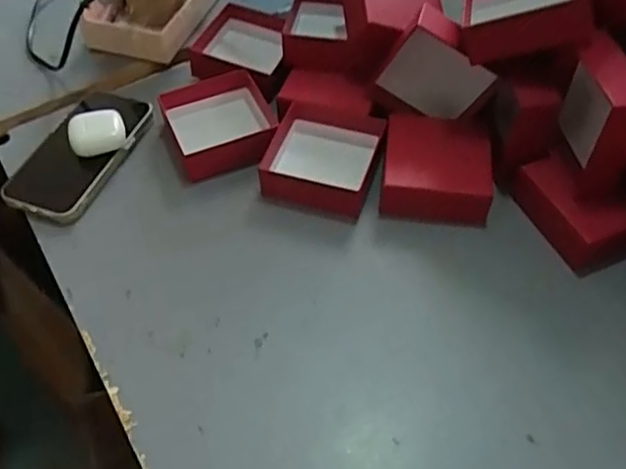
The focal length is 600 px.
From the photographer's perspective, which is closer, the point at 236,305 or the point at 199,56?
the point at 236,305

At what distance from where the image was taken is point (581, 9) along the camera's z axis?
429mm

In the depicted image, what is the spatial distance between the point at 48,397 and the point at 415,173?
747 mm

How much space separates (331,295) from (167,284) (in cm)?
12.9

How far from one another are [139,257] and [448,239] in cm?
25.0

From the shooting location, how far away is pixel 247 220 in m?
0.50

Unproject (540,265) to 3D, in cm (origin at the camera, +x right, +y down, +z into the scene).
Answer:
(18.1, 2.5, 48.0)

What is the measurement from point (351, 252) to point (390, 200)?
0.05m

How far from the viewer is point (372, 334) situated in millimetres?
483

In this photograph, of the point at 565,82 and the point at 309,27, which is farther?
the point at 309,27

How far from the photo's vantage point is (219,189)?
0.54 m

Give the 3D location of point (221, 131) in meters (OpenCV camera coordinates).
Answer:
(-0.094, -0.107, 0.624)

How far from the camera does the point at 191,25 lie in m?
0.65

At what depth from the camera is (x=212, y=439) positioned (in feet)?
1.60

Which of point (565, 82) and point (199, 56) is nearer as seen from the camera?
point (565, 82)

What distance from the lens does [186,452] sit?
1.588ft

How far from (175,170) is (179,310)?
146 mm

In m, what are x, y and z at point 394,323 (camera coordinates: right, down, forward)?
(0.065, 0.071, 0.482)

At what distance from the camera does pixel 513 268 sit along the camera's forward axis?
48.2cm

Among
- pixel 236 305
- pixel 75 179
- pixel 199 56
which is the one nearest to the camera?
pixel 236 305

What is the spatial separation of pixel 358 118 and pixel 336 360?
0.22 metres

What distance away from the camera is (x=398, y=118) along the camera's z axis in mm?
531

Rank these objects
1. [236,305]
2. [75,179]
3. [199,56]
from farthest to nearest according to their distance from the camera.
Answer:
[199,56] > [75,179] > [236,305]
